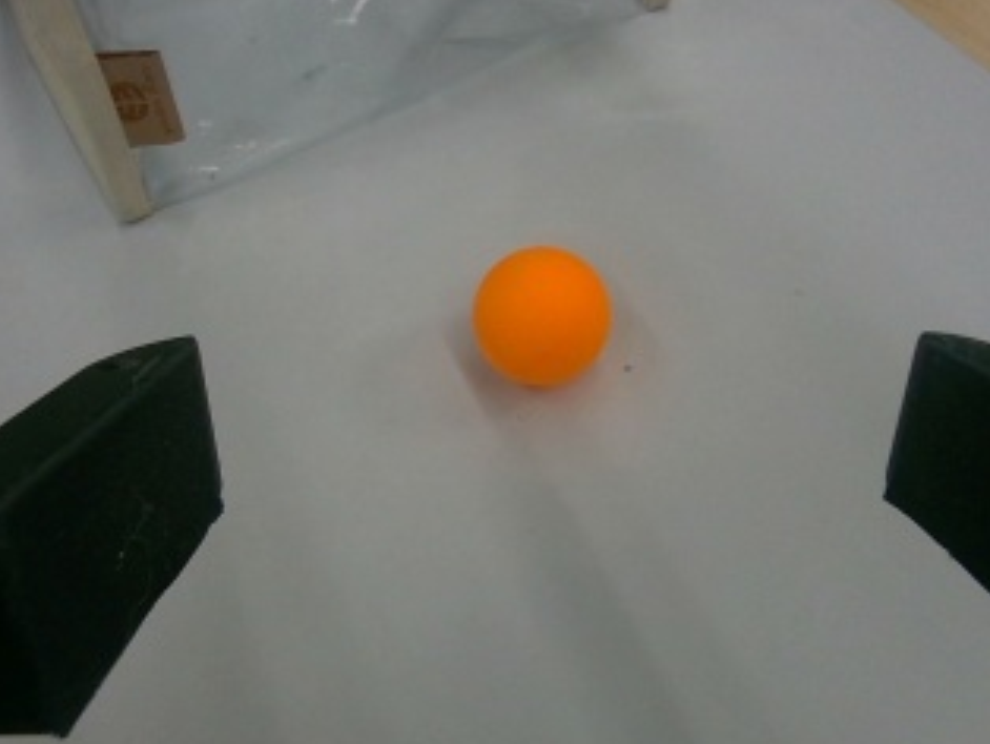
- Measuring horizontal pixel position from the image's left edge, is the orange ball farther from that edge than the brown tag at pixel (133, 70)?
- yes
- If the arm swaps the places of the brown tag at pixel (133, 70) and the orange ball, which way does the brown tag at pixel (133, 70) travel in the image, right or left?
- right
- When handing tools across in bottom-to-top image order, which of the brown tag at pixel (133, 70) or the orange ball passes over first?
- the orange ball
